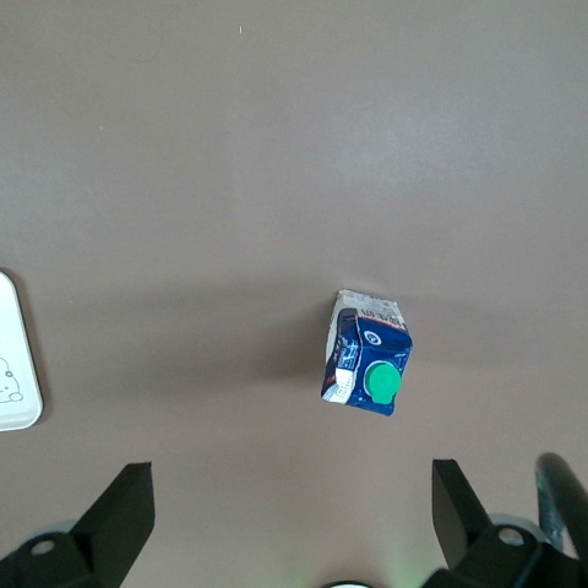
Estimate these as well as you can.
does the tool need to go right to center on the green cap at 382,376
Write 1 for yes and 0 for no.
1
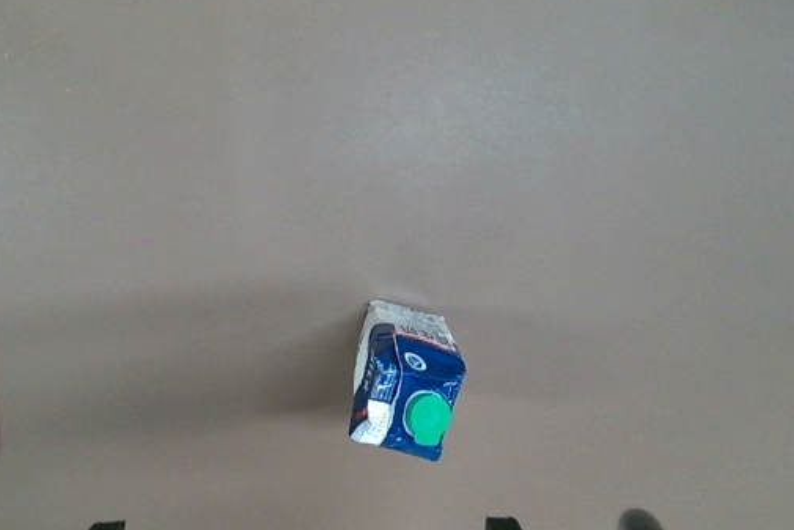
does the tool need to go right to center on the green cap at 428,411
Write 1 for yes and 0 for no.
1
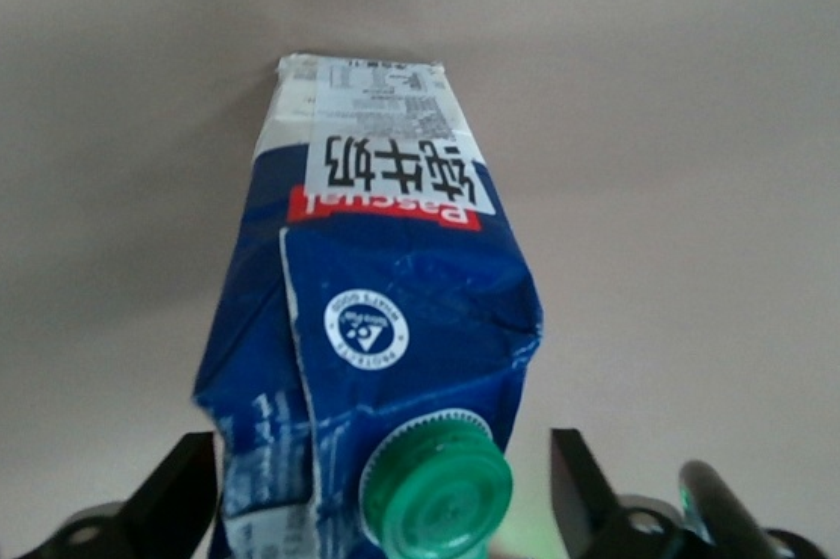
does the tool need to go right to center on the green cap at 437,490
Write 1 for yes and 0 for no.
1
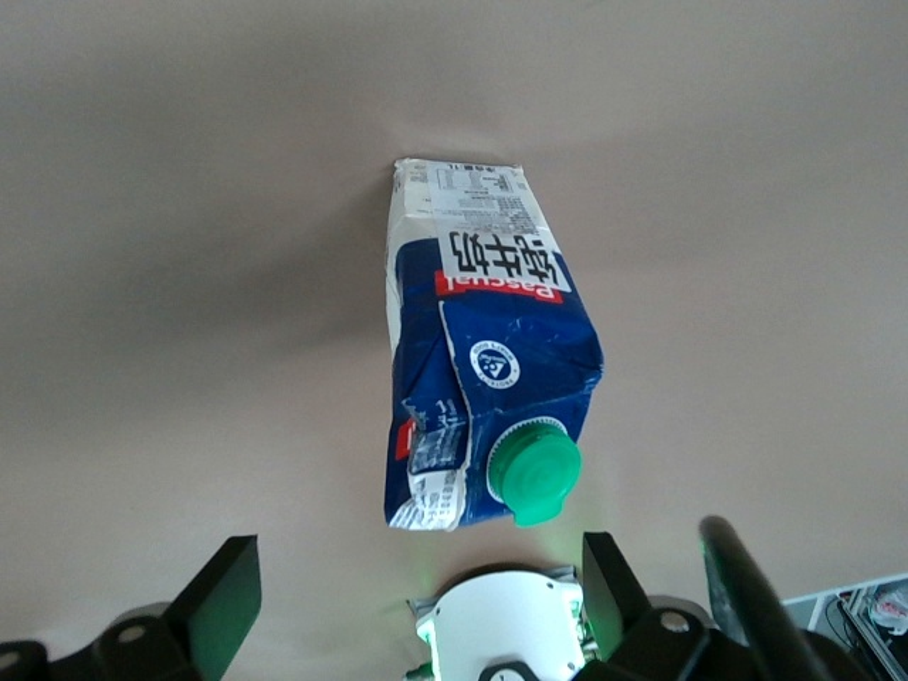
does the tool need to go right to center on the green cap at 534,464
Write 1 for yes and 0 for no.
1
